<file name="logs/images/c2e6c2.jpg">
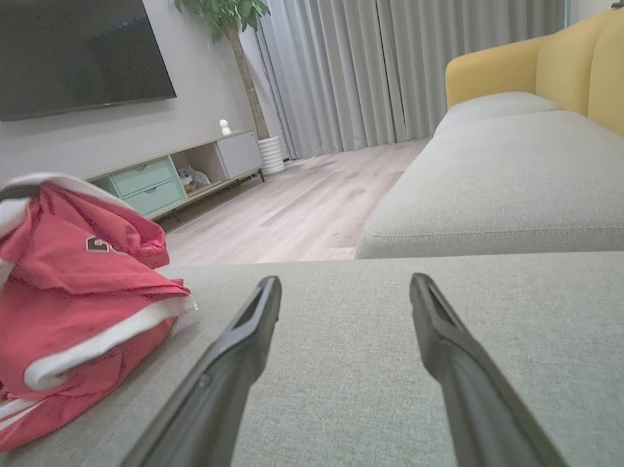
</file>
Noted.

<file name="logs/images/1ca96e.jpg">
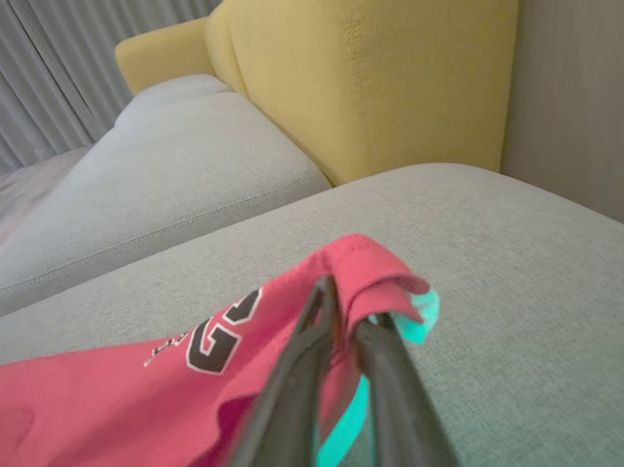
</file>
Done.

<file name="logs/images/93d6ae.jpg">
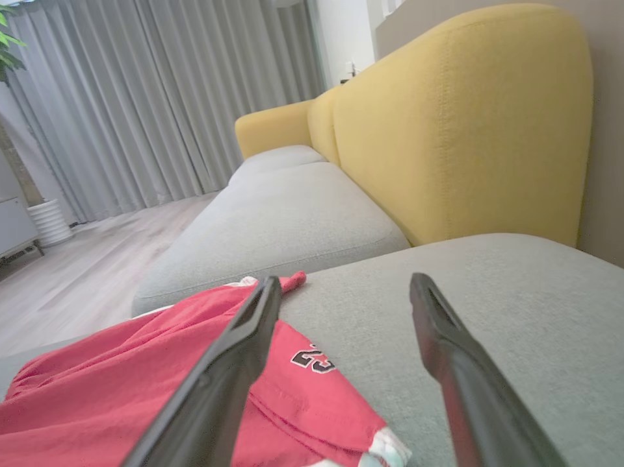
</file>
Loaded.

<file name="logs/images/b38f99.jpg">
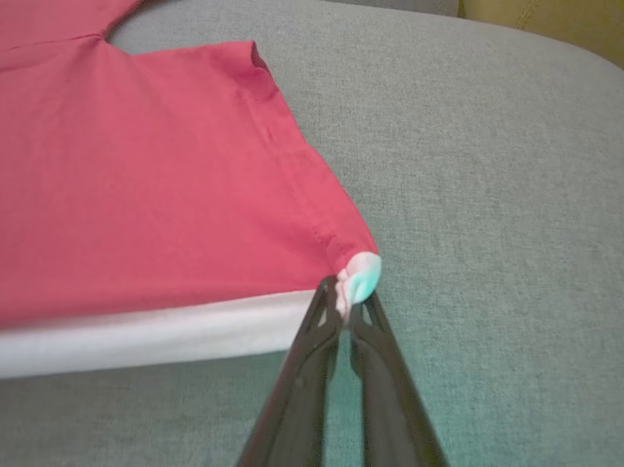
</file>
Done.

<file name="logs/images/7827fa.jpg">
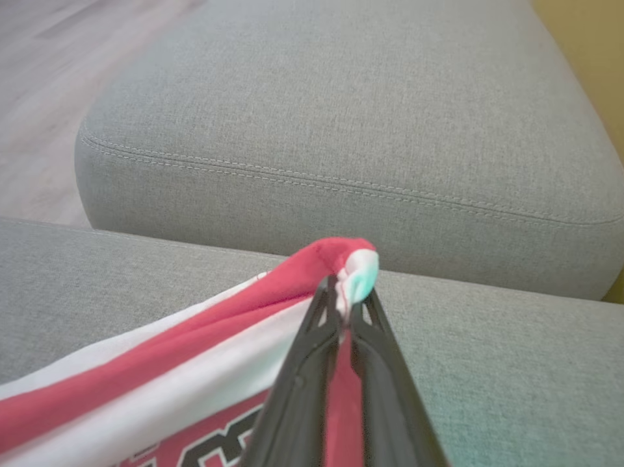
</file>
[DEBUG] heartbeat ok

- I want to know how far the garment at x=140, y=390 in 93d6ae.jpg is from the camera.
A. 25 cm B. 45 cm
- A
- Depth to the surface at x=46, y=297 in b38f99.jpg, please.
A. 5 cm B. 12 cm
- B
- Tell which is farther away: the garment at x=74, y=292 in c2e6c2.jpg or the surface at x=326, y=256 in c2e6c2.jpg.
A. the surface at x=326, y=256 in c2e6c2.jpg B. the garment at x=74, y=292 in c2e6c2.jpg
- A
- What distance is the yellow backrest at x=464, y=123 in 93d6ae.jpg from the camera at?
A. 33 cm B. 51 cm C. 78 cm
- B
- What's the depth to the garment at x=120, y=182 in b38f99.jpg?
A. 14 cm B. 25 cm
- A
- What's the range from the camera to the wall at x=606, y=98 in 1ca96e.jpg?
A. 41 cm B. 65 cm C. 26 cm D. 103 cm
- A
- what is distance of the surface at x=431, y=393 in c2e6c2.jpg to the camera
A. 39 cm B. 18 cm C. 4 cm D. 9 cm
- B
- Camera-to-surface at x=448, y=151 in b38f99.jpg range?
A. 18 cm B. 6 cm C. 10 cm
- A
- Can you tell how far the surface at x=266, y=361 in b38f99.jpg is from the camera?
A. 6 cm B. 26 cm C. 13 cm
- C
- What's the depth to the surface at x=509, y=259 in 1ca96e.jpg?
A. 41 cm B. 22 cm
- B
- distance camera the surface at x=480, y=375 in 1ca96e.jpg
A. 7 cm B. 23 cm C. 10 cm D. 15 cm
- D
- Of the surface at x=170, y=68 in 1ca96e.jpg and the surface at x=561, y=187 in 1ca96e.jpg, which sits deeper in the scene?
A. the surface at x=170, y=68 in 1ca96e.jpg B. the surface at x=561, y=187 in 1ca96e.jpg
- A
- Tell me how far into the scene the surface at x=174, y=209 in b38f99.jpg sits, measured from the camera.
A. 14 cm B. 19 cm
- A
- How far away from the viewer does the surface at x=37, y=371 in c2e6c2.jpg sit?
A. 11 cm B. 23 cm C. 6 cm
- B
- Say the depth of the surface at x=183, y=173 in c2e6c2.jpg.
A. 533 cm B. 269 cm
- B
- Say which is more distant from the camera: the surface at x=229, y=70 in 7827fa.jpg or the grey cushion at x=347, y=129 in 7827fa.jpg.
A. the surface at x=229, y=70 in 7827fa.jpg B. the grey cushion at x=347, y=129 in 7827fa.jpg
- A
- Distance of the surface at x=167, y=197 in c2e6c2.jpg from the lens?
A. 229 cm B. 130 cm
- A
